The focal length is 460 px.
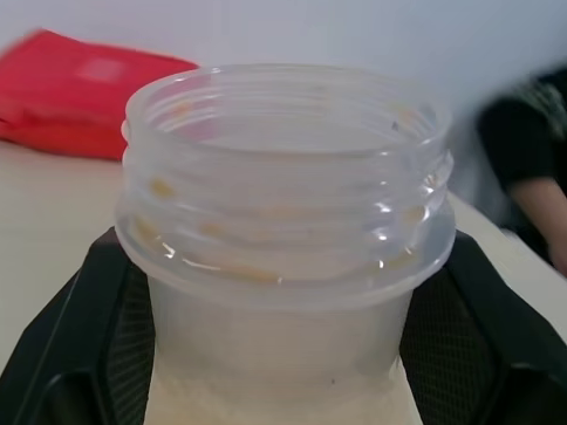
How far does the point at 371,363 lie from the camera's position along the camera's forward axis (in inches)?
3.06

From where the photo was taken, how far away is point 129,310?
0.062 meters

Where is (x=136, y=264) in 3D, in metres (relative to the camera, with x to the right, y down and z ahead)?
(-0.021, 0.007, 0.066)

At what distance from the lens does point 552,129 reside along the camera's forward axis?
84.8cm

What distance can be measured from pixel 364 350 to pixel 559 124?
3.029ft

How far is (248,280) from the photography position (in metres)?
0.062

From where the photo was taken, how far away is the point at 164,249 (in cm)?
6.4

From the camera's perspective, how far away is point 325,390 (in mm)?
77

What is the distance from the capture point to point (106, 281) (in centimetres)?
6.3

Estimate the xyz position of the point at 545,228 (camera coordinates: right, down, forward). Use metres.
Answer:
(0.444, 0.027, 0.823)

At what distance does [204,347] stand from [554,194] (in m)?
0.873

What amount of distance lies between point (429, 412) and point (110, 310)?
0.050 metres

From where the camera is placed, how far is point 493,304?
0.215 feet

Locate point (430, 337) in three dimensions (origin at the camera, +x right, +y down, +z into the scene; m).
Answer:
(0.022, 0.019, 0.072)

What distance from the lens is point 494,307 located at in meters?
0.066
